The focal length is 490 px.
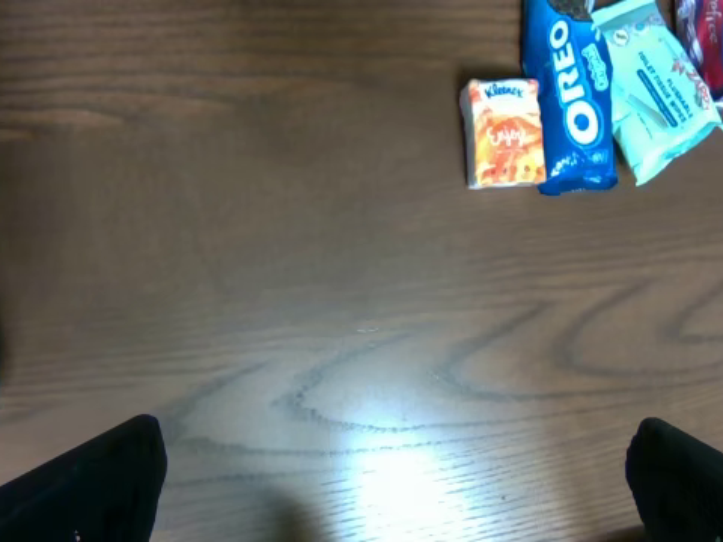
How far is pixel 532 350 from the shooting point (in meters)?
0.373

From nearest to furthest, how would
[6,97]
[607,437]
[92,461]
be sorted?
1. [92,461]
2. [6,97]
3. [607,437]

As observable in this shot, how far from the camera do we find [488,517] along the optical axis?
0.376m

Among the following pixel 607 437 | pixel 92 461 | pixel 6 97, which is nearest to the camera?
pixel 92 461

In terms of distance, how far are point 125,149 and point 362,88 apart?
170 mm

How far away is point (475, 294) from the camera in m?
0.368

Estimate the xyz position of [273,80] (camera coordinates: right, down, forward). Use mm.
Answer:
(-62, -135, 351)

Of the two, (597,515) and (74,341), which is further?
(597,515)

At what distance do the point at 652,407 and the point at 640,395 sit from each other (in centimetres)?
1.5

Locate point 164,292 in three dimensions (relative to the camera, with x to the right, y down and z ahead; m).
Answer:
(-0.138, 0.015, 0.353)

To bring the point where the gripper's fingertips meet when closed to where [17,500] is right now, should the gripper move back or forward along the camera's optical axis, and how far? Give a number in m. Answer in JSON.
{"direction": "back", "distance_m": 0.030}

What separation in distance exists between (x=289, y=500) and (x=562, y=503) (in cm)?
21.5

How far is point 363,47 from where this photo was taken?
354mm

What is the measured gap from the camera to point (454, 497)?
37.4cm

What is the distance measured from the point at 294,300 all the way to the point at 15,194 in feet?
0.655

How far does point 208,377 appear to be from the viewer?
14.07 inches

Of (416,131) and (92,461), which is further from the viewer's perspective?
(416,131)

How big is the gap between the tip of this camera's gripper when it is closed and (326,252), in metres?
0.270

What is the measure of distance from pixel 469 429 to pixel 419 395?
0.049 meters

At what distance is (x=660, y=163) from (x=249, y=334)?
1.064 feet

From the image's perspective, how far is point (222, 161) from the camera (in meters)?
0.352

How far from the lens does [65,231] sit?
34.7 cm

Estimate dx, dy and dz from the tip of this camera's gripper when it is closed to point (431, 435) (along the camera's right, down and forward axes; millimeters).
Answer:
(48, 92, 275)

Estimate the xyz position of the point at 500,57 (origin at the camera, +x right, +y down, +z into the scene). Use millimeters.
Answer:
(105, -160, 361)

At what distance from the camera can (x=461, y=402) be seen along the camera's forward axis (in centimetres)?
37.1

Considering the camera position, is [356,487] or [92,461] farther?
[356,487]

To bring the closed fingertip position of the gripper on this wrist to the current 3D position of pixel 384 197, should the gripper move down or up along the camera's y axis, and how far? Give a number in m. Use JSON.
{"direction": "up", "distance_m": 0.088}
